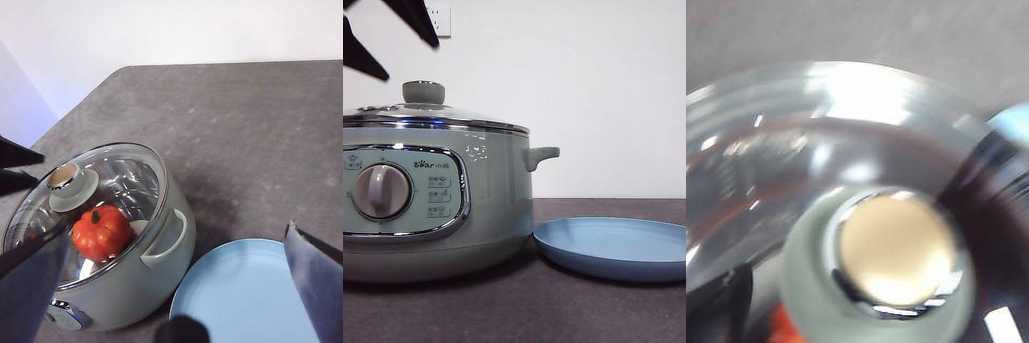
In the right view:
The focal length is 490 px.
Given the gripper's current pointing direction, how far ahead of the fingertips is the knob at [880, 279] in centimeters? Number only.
1.6
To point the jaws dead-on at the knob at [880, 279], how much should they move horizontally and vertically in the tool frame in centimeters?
left: 0.7, then down: 1.1
